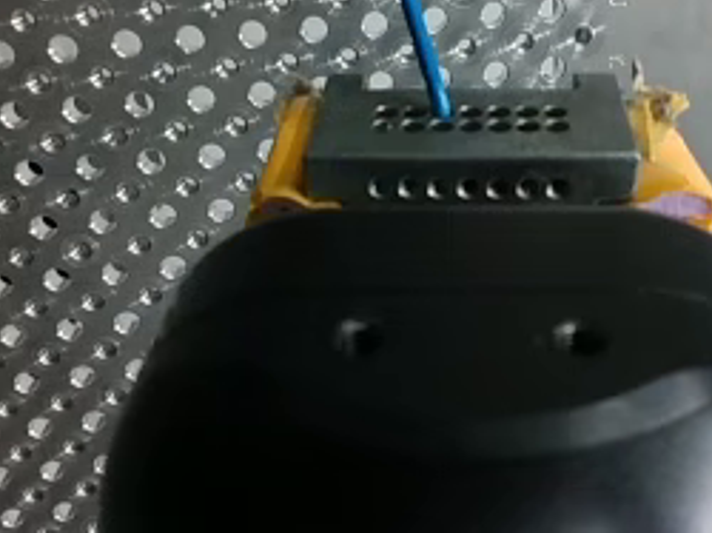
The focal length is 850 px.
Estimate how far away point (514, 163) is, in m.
0.108
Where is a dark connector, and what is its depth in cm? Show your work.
Location: (468, 141)
Edge pixels: (311, 141), (633, 141)
Apparent span = 633 - 311 = 322 px
Physical span ≈ 4.2 cm
Distance from the camera = focal length * physical span / apparent span = 850 * 4.2 / 322 = 11.1 cm
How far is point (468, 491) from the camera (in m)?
0.060
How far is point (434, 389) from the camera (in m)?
0.064
